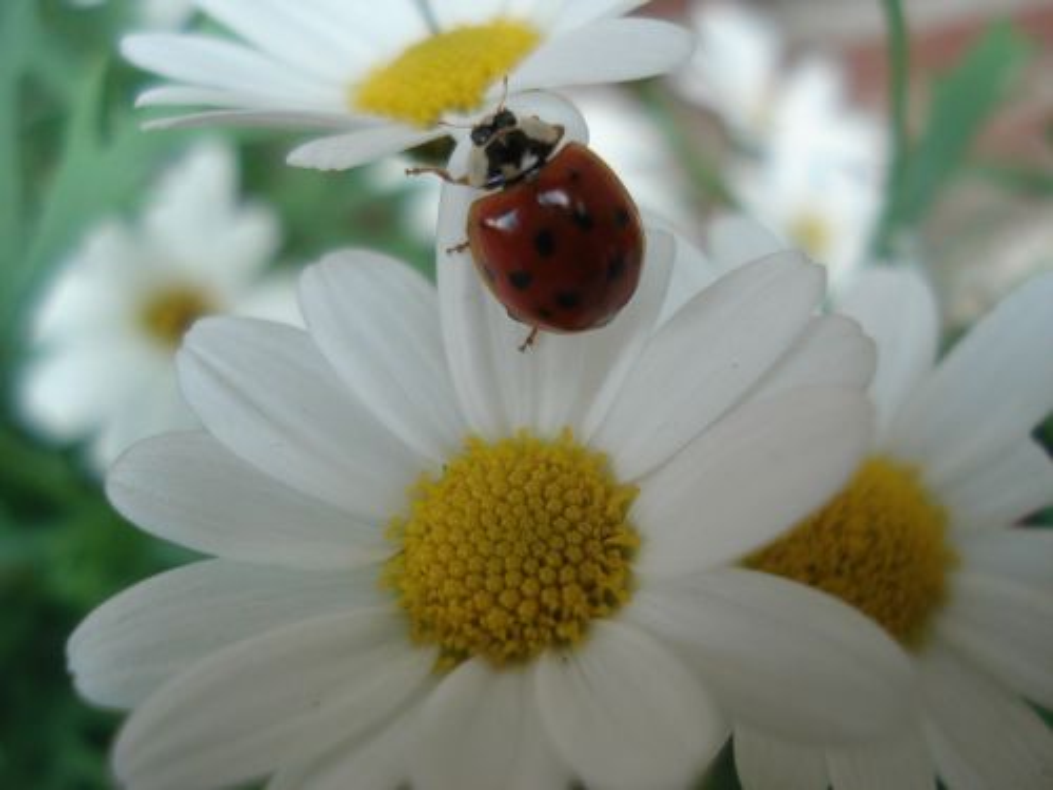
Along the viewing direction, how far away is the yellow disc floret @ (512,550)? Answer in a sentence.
Judging by eye, the yellow disc floret @ (512,550) is 0.067 metres from the camera.

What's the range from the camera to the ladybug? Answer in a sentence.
The ladybug lies at roughly 0.067 metres from the camera.

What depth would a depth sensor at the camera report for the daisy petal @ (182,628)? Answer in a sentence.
The daisy petal @ (182,628) has a depth from the camera of 0.064 metres.

